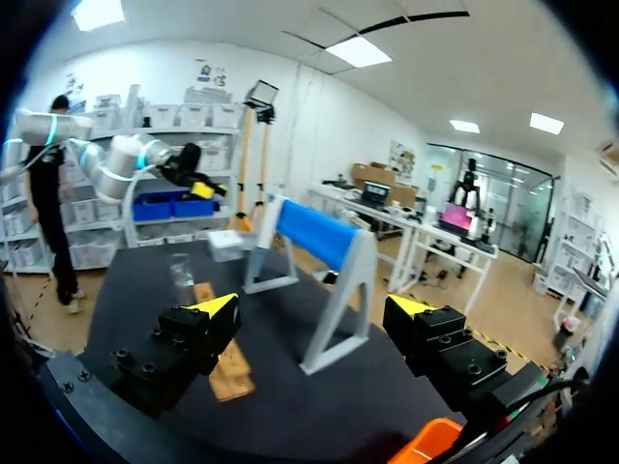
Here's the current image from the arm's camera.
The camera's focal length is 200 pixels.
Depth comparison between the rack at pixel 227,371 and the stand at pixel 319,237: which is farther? The stand
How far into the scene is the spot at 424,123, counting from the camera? ~4.03 m
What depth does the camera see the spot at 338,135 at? ~3.10 m
